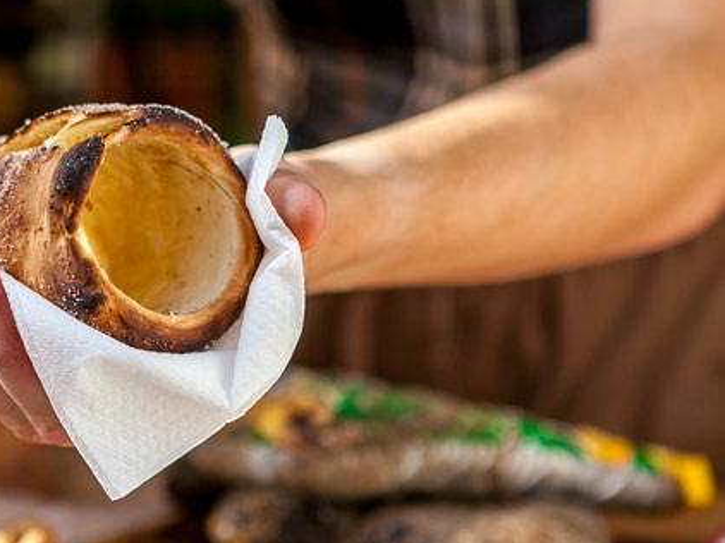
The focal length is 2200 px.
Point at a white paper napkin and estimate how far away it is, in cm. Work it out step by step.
Position in the image: (157, 385)
Edge pixels: (50, 399), (304, 292)
Apparent size = sqrt((304 - 50)^2 + (399 - 292)^2) = 276 px
Physical size: about 10.9 cm
Depth = focal length * physical size / apparent size = 2200 * 10.9 / 276 = 86.9 cm
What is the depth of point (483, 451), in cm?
117.8
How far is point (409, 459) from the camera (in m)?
1.185
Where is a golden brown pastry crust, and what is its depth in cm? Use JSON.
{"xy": [91, 222], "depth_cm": 94.5}
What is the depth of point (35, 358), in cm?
85.8
